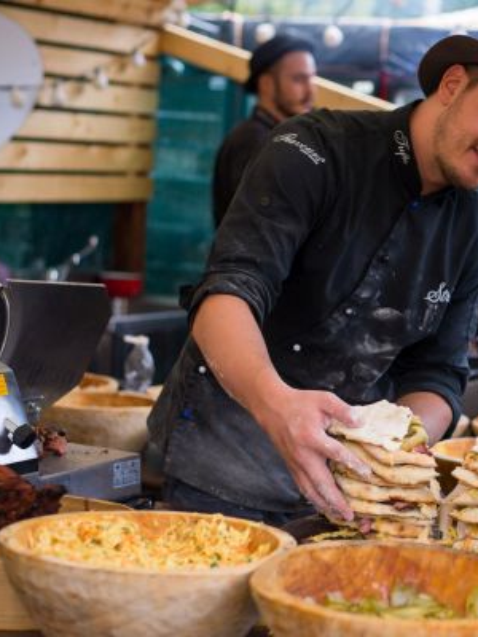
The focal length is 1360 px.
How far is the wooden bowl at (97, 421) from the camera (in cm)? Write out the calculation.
Edges: (42, 414), (148, 431)
True span: about 34.7 cm
Apparent span = sqrt((148 - 42)^2 + (431 - 414)^2) = 107 px
Depth = focal length * true span / apparent span = 1360 * 34.7 / 107 = 441.0 cm
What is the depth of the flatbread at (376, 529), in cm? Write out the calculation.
Edges: (333, 524), (432, 531)
True span: about 19.0 cm
Apparent span = sqrt((432 - 333)^2 + (531 - 524)^2) = 99 px
Depth = focal length * true span / apparent span = 1360 * 19.0 / 99 = 261.0 cm
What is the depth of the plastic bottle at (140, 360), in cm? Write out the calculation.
Edges: (140, 335), (138, 392)
True span: about 22.7 cm
Apparent span = sqrt((140 - 138)^2 + (392 - 335)^2) = 57 px
Depth = focal length * true span / apparent span = 1360 * 22.7 / 57 = 541.6 cm
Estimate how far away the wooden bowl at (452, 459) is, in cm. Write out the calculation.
Edges: (470, 437), (445, 495)
True span: about 18.3 cm
Apparent span = sqrt((470 - 445)^2 + (495 - 437)^2) = 63 px
Depth = focal length * true span / apparent span = 1360 * 18.3 / 63 = 395.0 cm
